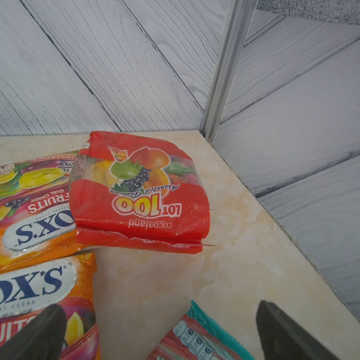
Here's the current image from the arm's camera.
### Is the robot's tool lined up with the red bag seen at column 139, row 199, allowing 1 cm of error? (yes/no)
no

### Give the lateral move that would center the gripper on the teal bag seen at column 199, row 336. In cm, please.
2.9 cm right

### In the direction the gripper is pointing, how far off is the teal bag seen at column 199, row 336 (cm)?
3.3 cm

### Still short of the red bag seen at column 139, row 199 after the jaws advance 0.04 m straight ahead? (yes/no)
yes

